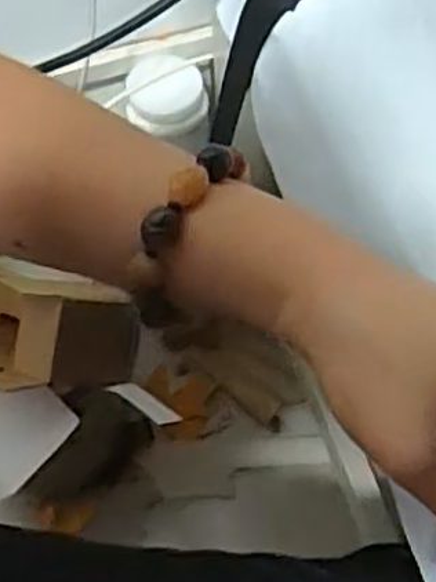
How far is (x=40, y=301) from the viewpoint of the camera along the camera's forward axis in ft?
3.00

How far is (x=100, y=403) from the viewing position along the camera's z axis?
105.5 centimetres

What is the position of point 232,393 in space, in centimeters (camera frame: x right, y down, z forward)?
(1.8, 12.4, 106.0)

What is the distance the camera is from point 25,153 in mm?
313

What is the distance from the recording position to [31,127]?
31.6 centimetres

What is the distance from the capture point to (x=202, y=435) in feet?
3.45

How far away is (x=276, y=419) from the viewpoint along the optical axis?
1051mm

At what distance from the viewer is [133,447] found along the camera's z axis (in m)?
1.05

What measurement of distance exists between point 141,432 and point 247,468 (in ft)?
0.44

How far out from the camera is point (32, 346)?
3.025 feet

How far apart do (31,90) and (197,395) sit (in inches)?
29.89

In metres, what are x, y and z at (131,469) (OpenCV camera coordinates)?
(-0.102, 0.211, 1.044)

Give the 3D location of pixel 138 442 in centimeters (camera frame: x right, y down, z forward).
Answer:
(-9.4, 17.9, 104.7)

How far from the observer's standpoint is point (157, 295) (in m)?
0.32

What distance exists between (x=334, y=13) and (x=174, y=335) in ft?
2.26
